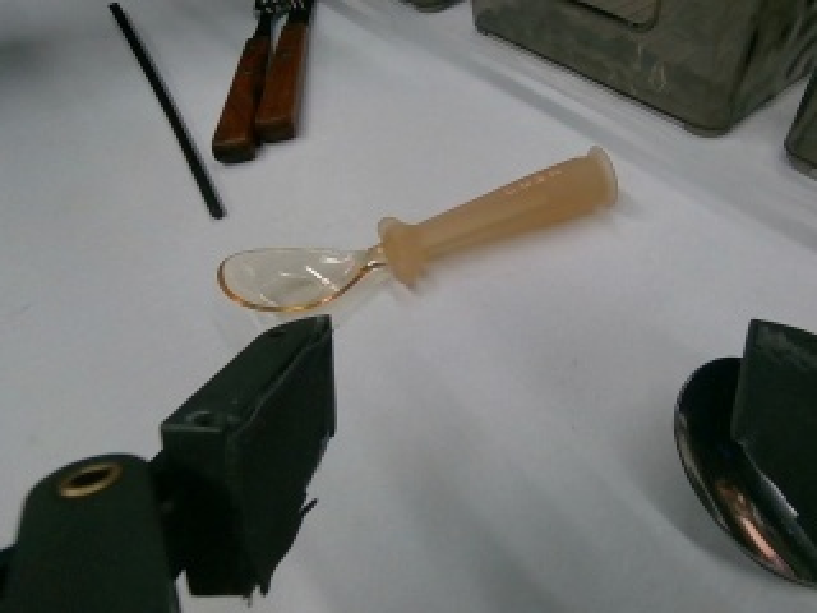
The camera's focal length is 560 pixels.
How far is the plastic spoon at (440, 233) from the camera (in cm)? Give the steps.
Actual size ~ 13.2 cm
Edge pixels: (231, 295), (615, 182)
Size in pixels = sqrt((615 - 231)**2 + (295 - 182)**2) = 400 px
Depth = focal length * actual size / size in pixels = 560 * 13.2 / 400 = 18.5 cm
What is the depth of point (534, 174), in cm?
18.6
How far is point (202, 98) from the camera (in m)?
0.270
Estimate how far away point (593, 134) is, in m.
0.219
